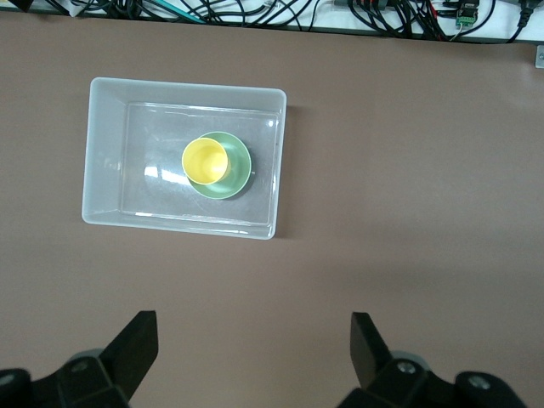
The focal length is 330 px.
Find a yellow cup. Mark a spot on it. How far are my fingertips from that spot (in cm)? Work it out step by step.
Where the fingertips would meet: pixel (254, 332), depth ≈ 16.4 cm
Yellow cup: pixel (205, 159), depth ≈ 57.1 cm
Ahead = object depth - fingertip depth = 57.1 - 16.4 = 40.7 cm
Right of the fingertips ≈ -11.0 cm
Down from the fingertips ≈ -14.6 cm
Distance = √(ahead² + right² + down²) = √(40.7² + (-11.0)² + (-14.6)²) = 44.6 cm
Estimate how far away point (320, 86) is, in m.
0.619
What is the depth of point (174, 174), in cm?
63.5
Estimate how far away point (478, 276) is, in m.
0.617
